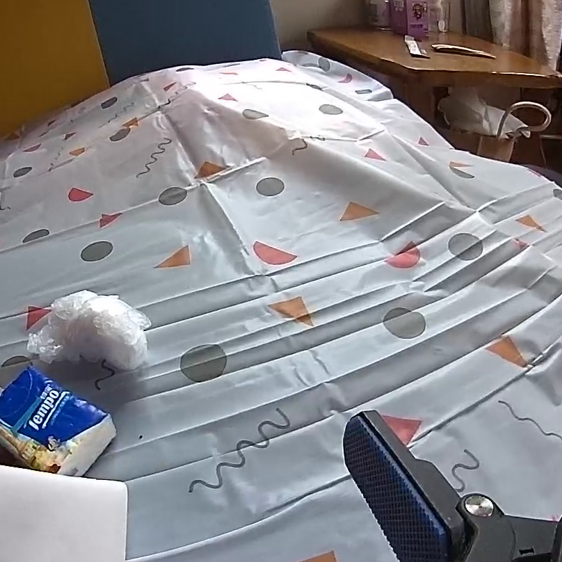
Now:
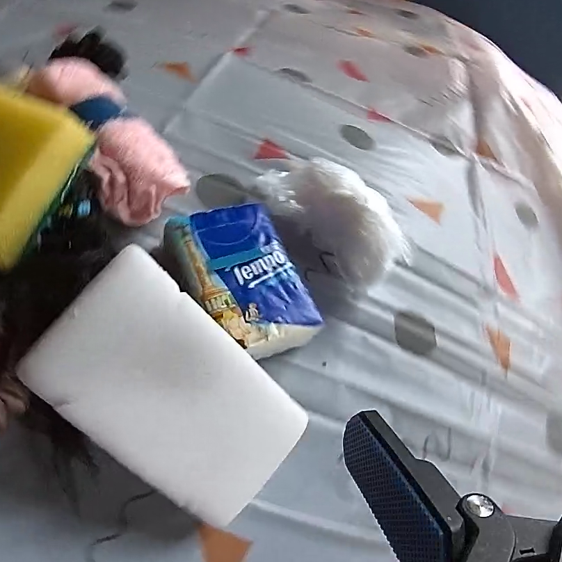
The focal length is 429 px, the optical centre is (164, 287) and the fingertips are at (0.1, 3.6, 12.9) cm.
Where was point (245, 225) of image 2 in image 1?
[24, 388]
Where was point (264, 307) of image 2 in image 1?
[59, 433]
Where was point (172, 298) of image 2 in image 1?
out of view
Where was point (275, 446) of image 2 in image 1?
[116, 519]
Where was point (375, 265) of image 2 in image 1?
[125, 348]
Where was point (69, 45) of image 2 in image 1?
out of view
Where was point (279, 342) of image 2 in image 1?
[86, 447]
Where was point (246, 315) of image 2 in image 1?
[49, 447]
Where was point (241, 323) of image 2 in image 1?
[49, 454]
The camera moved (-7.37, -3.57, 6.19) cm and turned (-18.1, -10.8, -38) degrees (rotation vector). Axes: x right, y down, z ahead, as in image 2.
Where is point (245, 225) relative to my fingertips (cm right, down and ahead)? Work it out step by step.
Match in image 1: (24, 388)
Lens distortion: too large to triangulate
Depth by eye ~ 20.1 cm
Right of the camera = (x - centre x) * depth / focal length = (245 - 164) * 20.1 / 429 = 3.8 cm
Down from the camera = (y - centre y) * depth / focal length = (225 - 287) * 20.1 / 429 = -2.9 cm
From the fingertips = (right, down, depth) - fingertips = (3.8, -2.9, 20.1) - (0.1, 3.6, 12.9) = (3.7, -6.5, 7.2) cm
Would closing now pinch that exact spot? no
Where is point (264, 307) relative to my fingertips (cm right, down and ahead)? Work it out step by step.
Match in image 1: (59, 433)
Lens distortion: too large to triangulate
Depth by eye ~ 17.9 cm
Right of the camera = (x - centre x) * depth / focal length = (264 - 164) * 17.9 / 429 = 4.2 cm
Down from the camera = (y - centre y) * depth / focal length = (307 - 287) * 17.9 / 429 = 0.8 cm
From the fingertips = (right, down, depth) - fingertips = (4.2, 0.8, 17.9) - (0.1, 3.6, 12.9) = (4.1, -2.8, 5.0) cm
Would closing now pinch that exact spot? no
